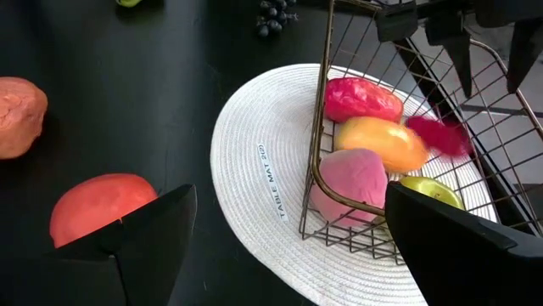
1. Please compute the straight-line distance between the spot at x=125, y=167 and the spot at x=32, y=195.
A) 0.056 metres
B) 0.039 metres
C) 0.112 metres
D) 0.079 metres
D
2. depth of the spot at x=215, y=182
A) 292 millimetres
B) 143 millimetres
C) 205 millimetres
A
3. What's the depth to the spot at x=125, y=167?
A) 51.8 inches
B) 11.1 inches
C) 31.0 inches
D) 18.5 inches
B
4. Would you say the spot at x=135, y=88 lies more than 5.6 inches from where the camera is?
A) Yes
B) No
A
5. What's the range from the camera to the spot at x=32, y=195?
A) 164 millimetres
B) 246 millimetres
B
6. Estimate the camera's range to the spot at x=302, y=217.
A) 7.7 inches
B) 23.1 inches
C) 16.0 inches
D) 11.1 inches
D
